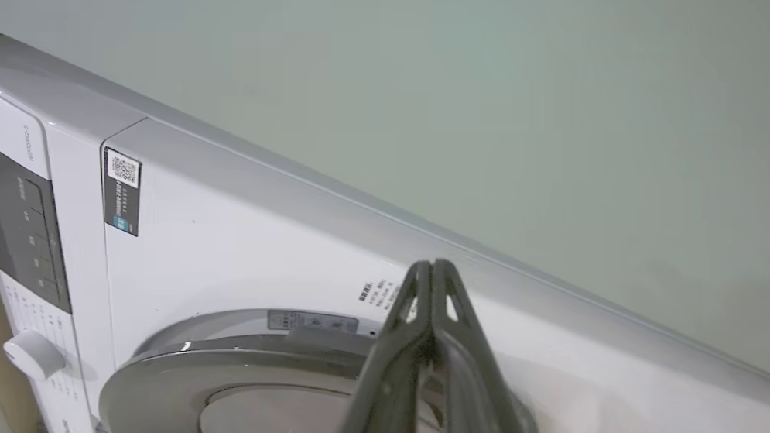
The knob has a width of 2 inches.
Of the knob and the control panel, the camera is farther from the knob.
